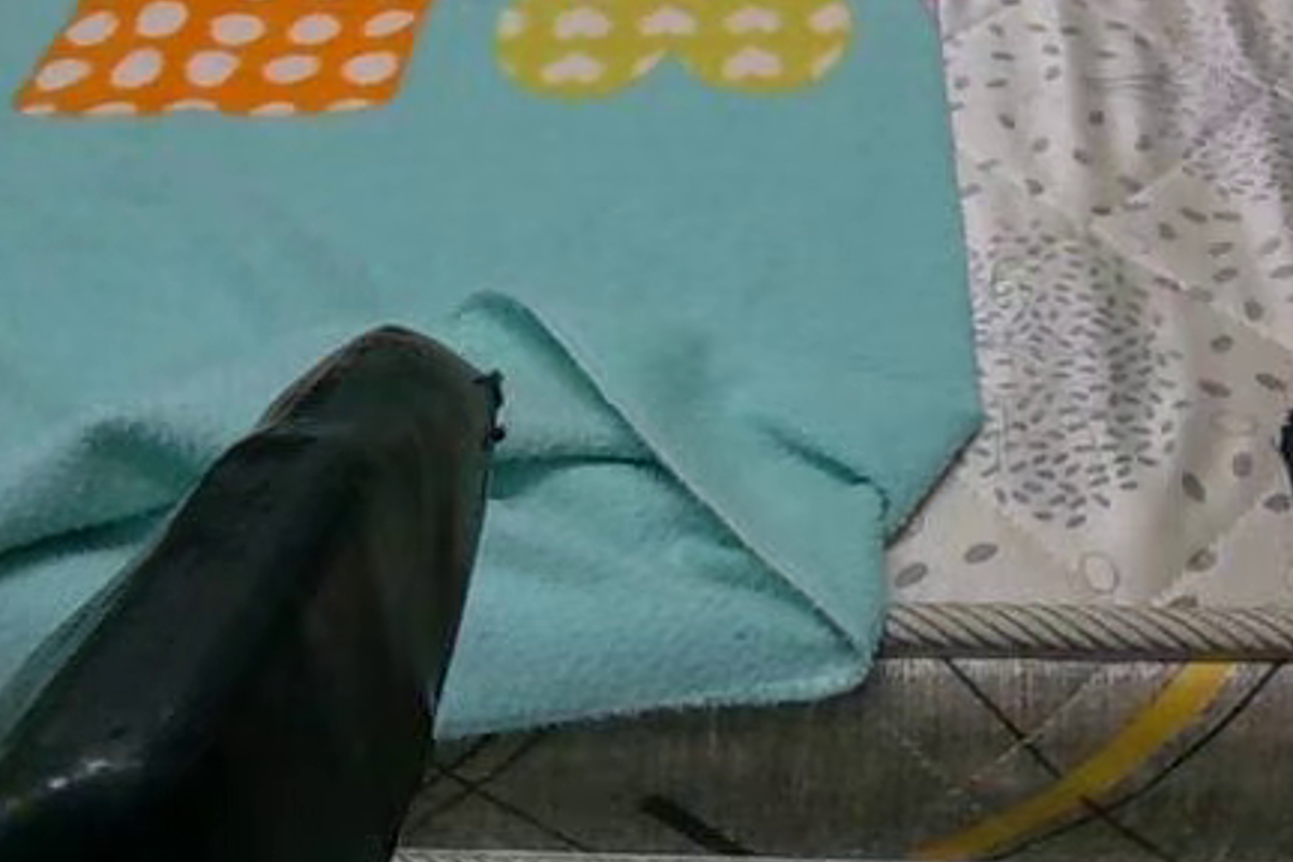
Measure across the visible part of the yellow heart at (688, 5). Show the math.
True size ≈ 12.8 cm
Endpoints: (502, 11), (843, 1)
Size in pixels = √((843 - 502)² + (11 - 1)²) = 341 px
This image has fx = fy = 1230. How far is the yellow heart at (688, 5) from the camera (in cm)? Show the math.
Distance = focal length · true size / size in pixels = 1230 · 12.8 / 341 = 46.2 cm
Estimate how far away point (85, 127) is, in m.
0.414
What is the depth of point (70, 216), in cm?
38.1
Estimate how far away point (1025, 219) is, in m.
0.380
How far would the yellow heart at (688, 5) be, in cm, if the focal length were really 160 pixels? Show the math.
Distance = focal length · true size / size in pixels = 160 · 12.8 / 341 = 6.0 cm
